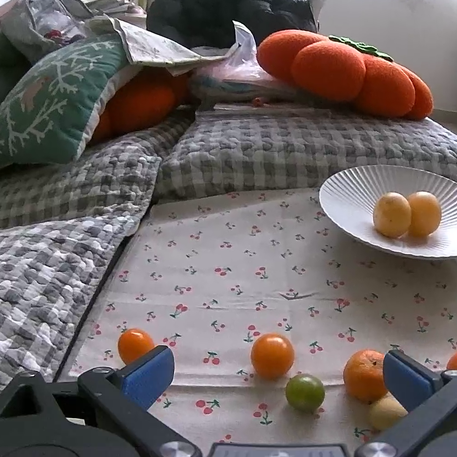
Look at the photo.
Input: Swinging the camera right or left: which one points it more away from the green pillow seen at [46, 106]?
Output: Right
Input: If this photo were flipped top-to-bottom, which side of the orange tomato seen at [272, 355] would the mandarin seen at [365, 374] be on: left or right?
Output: Right
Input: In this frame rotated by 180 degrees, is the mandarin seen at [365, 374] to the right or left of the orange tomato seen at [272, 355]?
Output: Left
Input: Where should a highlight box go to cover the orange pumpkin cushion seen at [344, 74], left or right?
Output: Right
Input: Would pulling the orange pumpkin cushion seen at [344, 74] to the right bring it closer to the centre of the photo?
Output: No
